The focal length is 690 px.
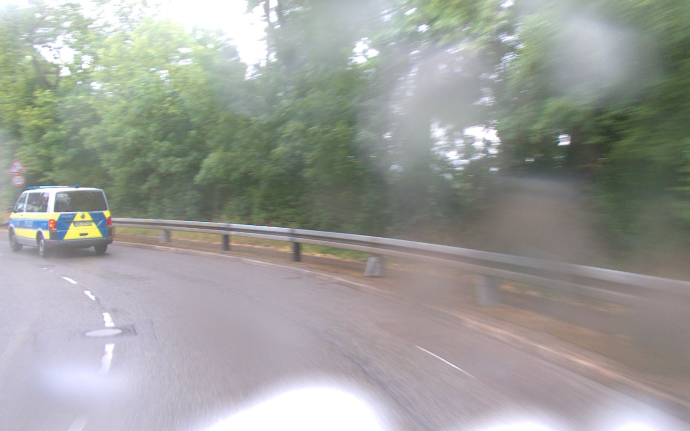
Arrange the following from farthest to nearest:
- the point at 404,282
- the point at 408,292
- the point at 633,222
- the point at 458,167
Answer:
the point at 458,167, the point at 404,282, the point at 408,292, the point at 633,222

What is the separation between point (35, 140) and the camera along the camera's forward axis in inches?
1397

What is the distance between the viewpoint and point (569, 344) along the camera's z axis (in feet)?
22.7

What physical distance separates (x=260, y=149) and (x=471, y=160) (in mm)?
7450

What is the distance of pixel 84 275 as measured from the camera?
53.8ft

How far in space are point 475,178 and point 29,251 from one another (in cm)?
1470

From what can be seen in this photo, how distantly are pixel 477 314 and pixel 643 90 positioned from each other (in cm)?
374

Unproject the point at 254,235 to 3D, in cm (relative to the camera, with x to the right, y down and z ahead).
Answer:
(-239, 50, 1849)

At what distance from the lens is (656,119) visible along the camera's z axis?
1029 cm

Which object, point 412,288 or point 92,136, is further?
point 92,136

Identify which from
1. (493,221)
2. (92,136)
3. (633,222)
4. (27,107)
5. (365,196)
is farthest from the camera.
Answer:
(27,107)

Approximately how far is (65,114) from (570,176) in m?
29.4

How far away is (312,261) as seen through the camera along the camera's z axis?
16396 millimetres

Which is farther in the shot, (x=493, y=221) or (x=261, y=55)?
(x=261, y=55)

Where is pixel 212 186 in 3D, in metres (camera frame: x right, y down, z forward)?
(-5.39, -1.11, 28.50)

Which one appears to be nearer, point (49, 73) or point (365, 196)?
point (365, 196)

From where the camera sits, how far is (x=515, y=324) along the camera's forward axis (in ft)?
26.2

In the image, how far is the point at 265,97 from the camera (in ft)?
75.7

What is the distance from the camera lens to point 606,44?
9.33 meters

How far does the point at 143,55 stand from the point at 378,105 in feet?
54.5

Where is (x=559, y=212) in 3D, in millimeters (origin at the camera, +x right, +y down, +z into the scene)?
(4037, -54, 12876)

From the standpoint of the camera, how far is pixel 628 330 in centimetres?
747

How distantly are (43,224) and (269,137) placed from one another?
691 cm
